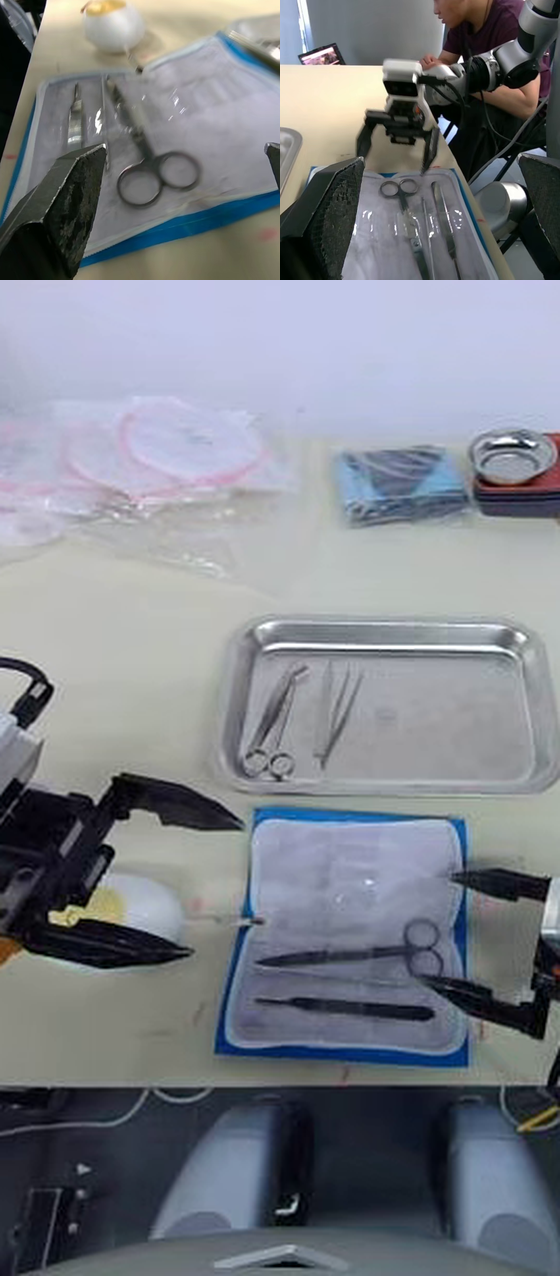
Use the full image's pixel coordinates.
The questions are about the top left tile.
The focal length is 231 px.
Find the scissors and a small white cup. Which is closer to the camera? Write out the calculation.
Scissors: at (146, 163), depth ≈ 13.5 cm
Small white cup: at (109, 22), depth ≈ 23.9 cm
Depths: 13.5 < 23.9
Closer to the camera: scissors
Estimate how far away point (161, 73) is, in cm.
21.6
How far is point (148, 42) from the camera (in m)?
0.284
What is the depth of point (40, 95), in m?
0.189
